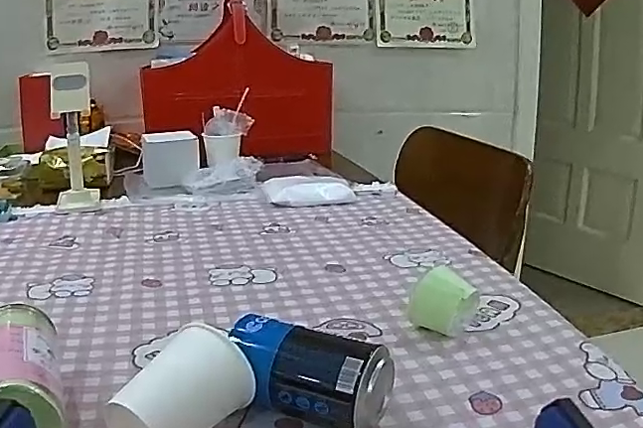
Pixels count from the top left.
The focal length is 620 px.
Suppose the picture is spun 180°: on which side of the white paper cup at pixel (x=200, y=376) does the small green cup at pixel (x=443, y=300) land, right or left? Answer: left
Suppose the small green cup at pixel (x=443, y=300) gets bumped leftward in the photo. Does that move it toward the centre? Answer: yes
